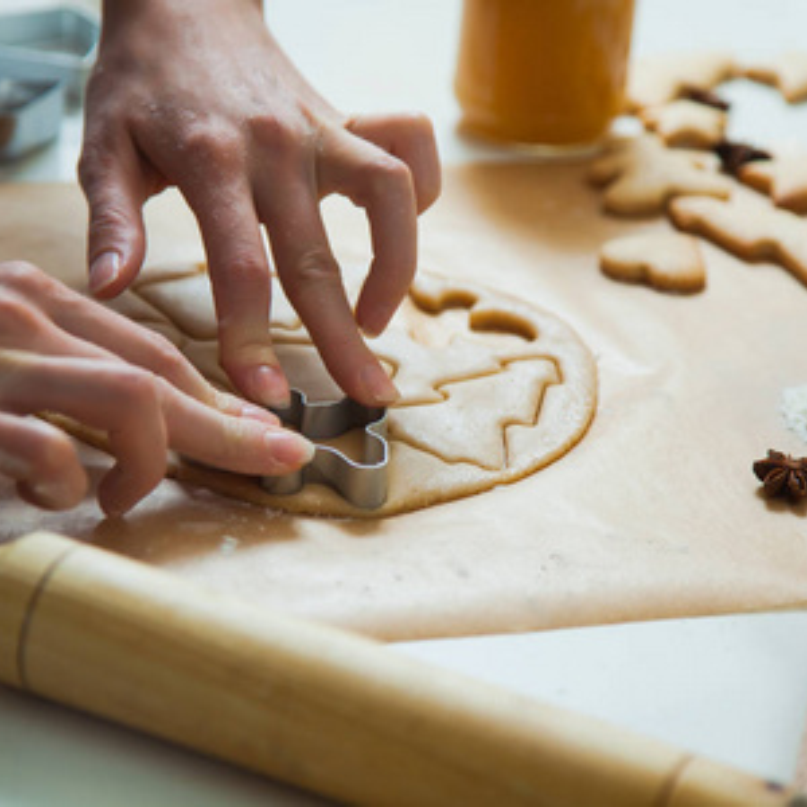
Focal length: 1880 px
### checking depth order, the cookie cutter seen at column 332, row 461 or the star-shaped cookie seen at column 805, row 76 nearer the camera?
the cookie cutter

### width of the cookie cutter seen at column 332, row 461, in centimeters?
5.4cm

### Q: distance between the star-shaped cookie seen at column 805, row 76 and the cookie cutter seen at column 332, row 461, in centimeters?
55.5cm

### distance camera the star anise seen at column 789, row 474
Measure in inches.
30.3in

